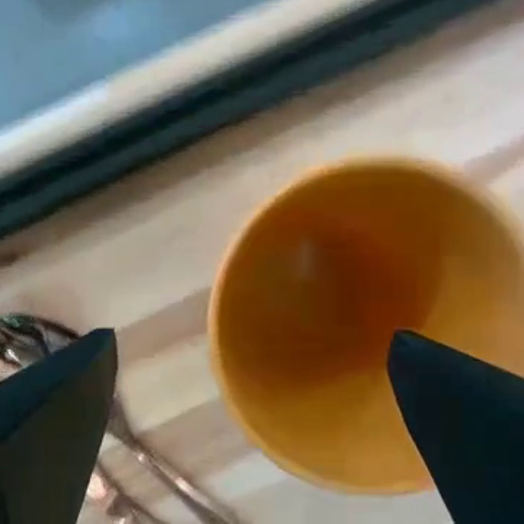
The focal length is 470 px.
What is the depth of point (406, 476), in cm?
10.9
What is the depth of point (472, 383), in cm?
7.8
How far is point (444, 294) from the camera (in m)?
0.142
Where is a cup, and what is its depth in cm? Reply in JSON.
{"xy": [374, 320], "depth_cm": 18.4}
